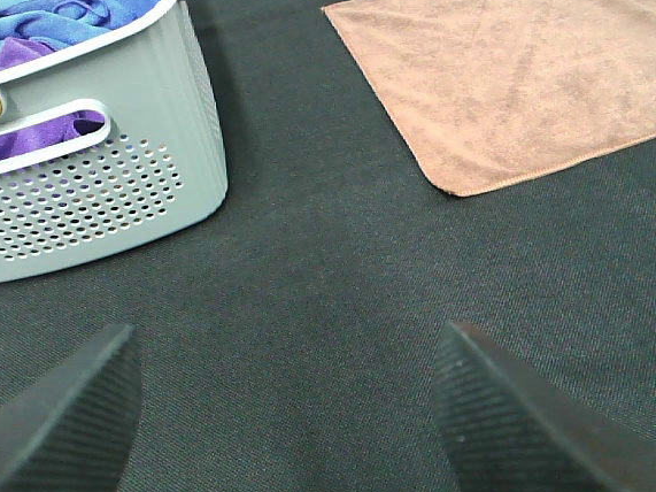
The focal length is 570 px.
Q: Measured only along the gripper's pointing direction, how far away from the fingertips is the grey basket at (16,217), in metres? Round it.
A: Looks like 0.28 metres.
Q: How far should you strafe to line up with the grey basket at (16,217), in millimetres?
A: Best guess: 189 millimetres to the left.
